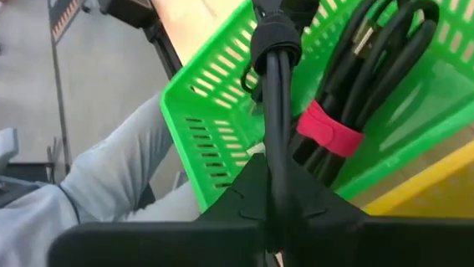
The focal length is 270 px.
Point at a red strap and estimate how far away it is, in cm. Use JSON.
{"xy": [337, 137], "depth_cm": 12.7}
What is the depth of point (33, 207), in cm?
61.1
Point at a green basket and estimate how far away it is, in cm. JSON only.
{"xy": [457, 84], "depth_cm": 13.1}
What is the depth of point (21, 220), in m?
0.570
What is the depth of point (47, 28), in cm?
304.8
